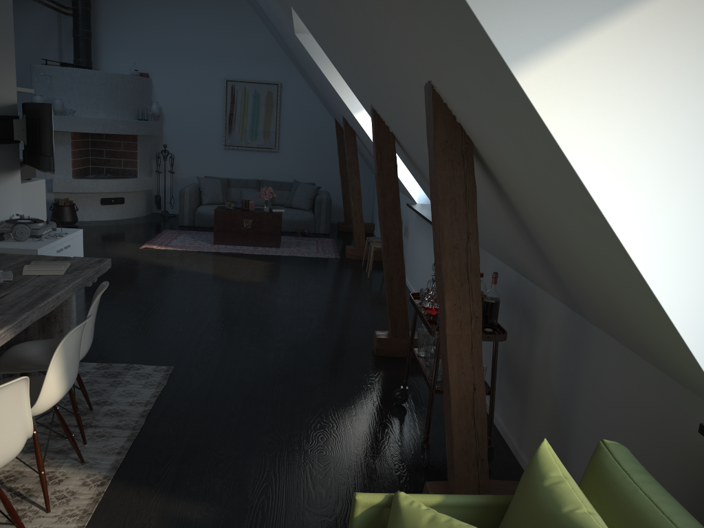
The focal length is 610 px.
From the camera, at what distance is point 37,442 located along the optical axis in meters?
2.59

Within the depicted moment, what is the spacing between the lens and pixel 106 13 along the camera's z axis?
10169 mm

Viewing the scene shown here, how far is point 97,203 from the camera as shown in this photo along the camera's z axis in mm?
9708

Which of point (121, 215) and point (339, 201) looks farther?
point (339, 201)

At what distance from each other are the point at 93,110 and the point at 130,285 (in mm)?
4530

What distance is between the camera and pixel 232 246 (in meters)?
8.44

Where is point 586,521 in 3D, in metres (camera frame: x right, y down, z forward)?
(0.58, 0.64, 1.50)

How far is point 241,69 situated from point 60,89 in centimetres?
293

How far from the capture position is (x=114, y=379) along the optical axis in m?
3.91

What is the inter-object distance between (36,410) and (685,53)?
258 cm

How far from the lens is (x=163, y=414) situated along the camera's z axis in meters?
3.51

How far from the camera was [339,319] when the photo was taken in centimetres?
552

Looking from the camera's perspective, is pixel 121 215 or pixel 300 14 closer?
pixel 300 14

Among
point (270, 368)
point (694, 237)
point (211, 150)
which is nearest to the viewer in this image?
point (694, 237)

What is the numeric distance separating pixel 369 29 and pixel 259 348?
2747mm

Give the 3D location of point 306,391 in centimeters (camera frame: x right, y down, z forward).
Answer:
(-29, 83, 396)

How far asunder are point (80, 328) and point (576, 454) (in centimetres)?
220

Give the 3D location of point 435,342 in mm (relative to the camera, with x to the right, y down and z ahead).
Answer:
(494, 461, 3605)

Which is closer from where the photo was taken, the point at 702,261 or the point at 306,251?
the point at 702,261

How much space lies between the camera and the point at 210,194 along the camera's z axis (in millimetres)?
9941

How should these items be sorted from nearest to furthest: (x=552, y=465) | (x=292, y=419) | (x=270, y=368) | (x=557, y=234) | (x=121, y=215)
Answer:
(x=552, y=465), (x=557, y=234), (x=292, y=419), (x=270, y=368), (x=121, y=215)

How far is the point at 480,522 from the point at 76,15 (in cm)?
1033

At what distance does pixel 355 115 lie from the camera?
637 centimetres
